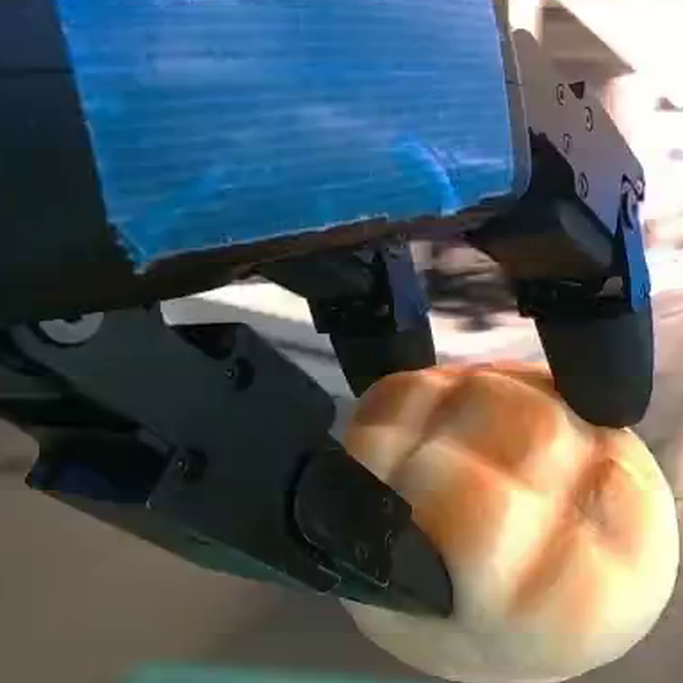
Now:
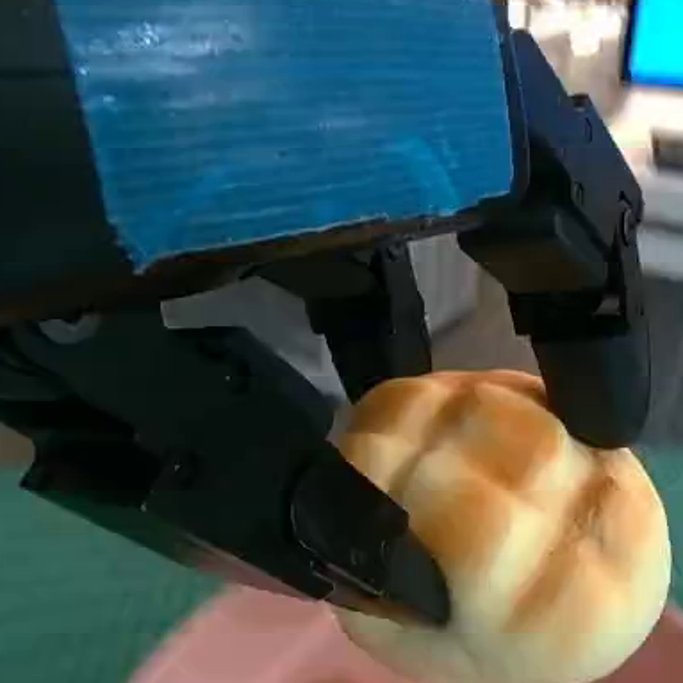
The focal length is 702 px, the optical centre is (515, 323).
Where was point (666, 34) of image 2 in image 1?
out of view
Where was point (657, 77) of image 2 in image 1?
out of view
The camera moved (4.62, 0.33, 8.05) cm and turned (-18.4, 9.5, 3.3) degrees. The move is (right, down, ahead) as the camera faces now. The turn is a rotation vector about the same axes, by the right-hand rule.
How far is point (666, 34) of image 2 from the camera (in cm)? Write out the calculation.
Match in image 1: out of view, so can't triangulate
Depth ~ 109.9 cm
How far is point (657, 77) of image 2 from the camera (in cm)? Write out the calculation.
Match in image 1: out of view, so can't triangulate
Depth ~ 112.6 cm
